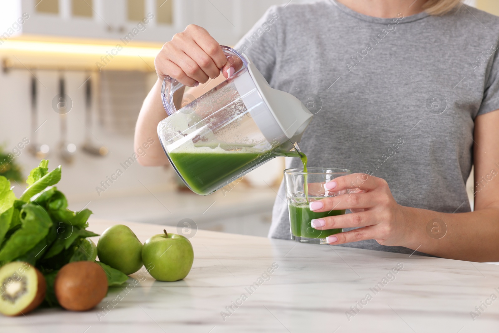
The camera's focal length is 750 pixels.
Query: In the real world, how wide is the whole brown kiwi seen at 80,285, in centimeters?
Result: 5.8cm
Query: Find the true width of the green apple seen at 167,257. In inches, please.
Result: 2.7in
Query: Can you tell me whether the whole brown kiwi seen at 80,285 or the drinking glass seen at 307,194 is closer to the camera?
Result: The whole brown kiwi
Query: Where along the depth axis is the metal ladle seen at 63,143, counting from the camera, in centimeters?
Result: 229.3cm
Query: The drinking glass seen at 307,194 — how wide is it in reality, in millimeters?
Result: 82mm
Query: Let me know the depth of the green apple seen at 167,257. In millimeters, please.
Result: 973mm
